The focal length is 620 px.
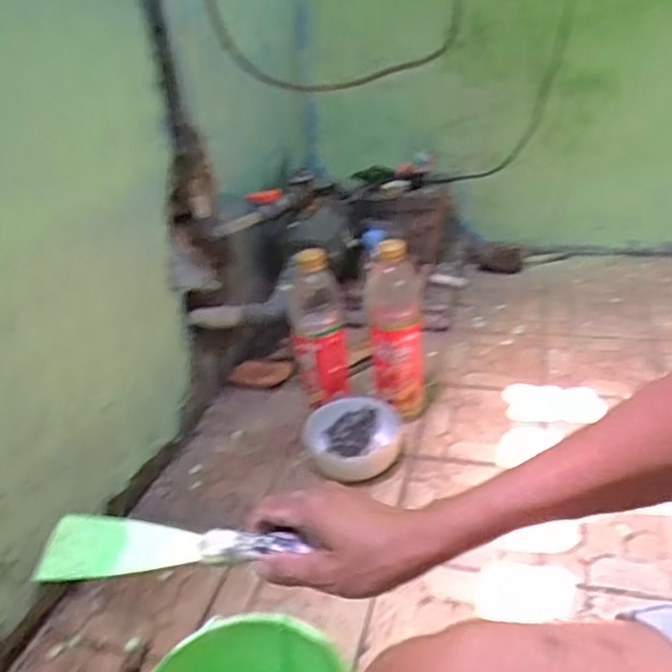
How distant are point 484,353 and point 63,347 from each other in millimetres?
764

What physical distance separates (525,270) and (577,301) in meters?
0.186

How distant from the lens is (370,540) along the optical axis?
1.251 feet

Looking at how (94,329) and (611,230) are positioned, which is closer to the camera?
(94,329)

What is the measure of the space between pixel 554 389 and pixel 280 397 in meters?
0.497

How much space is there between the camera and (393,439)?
1026 millimetres

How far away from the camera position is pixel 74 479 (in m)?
0.846

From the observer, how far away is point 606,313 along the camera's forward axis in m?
1.325

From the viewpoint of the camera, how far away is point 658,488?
1.205ft

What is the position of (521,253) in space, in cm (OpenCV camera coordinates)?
(46.4, -20.7, 155.6)

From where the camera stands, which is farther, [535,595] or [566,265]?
[566,265]

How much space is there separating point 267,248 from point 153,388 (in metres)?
0.384

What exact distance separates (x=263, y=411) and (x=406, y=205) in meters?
0.586

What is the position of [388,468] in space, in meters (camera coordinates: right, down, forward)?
(0.081, 0.204, 0.959)

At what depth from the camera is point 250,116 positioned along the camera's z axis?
4.404ft

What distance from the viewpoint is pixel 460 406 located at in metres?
1.088

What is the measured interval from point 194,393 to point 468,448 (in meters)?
0.488

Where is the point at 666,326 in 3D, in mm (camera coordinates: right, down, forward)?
(654, -18, 1233)

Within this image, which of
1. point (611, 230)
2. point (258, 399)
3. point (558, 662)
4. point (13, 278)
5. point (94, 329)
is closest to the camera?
point (558, 662)

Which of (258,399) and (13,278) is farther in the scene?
(258,399)

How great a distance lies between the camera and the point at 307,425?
1.042 m

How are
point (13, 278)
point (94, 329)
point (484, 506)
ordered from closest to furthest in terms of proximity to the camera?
point (484, 506) → point (13, 278) → point (94, 329)

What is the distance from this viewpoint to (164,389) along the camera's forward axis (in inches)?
41.31
